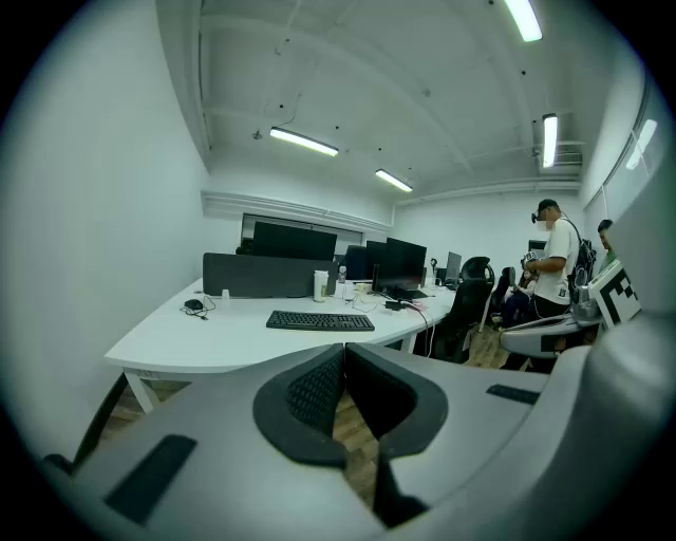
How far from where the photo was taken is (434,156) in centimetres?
305.8

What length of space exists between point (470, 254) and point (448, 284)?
214.7 centimetres

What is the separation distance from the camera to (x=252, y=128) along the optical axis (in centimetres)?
232.1

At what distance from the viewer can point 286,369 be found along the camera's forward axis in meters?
0.070

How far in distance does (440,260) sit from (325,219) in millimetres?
3224

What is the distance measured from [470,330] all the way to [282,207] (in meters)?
3.899

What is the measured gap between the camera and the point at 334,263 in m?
1.130

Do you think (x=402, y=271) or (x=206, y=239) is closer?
(x=402, y=271)

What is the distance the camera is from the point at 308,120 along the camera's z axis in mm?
2365

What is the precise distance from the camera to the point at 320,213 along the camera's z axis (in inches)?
156.95

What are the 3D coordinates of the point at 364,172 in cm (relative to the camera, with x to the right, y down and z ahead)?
(67.4, -254.4, 395.8)

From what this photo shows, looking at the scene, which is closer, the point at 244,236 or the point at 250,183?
the point at 250,183

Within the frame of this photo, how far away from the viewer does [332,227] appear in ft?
14.767

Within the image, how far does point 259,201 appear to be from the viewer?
3.151 metres

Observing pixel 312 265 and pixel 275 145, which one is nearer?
pixel 312 265

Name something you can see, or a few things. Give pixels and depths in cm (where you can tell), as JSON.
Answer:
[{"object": "keyboard", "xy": [319, 320], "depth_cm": 67.1}, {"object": "person", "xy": [551, 265]}]

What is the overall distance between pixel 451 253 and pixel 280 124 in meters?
3.626

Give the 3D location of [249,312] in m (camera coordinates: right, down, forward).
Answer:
(-0.430, 0.220, 0.686)
